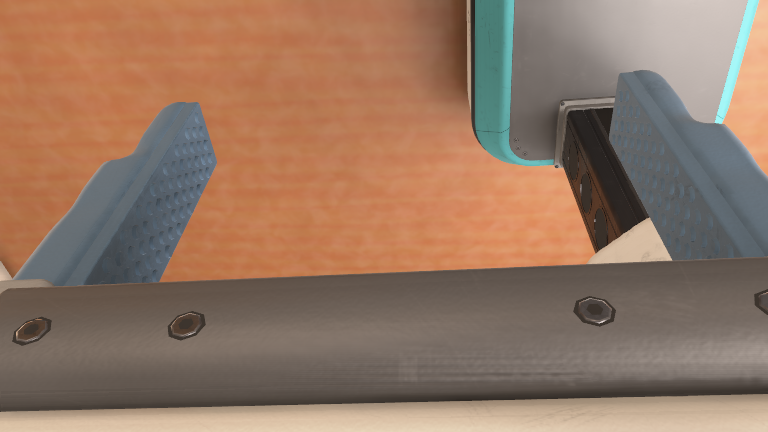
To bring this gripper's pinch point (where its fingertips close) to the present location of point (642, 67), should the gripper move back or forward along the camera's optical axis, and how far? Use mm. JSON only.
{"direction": "forward", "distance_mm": 780}

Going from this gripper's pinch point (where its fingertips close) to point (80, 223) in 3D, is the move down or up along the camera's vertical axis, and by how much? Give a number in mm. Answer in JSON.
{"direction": "down", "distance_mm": 28}

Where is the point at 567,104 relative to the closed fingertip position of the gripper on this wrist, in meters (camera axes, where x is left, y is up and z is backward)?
(-0.298, 0.158, -0.816)

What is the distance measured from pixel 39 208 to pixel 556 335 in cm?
170.6

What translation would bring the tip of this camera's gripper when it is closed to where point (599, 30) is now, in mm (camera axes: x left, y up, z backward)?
(-326, 259, -747)

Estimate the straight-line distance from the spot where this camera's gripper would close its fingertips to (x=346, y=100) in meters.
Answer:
1.159

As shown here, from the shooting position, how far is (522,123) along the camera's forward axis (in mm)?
1011

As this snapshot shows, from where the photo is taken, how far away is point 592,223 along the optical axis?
2.801 ft

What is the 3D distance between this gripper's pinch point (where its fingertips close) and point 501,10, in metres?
0.819

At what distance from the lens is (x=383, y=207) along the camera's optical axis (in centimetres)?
146.9

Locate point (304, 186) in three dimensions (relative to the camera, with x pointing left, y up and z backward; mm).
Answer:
(194, 72, -1440)

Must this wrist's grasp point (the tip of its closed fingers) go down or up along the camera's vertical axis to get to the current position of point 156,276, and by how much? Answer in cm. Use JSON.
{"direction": "down", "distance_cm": 4.0}

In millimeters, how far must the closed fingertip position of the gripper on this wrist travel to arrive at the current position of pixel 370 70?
1125

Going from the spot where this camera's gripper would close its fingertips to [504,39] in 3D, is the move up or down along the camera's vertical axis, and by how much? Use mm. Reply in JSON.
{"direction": "up", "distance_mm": 251}

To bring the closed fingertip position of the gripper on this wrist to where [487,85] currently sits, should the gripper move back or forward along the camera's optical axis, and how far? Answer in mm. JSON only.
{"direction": "forward", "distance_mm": 851}

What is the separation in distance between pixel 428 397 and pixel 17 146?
1.609m

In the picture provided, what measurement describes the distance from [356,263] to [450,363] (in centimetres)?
152.6

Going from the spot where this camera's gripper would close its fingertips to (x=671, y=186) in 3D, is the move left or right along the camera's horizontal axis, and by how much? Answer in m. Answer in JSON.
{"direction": "right", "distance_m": 0.053}

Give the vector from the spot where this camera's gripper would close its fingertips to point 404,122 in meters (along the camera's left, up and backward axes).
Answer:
(-0.040, 0.183, -1.161)

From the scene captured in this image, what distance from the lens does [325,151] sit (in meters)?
1.377
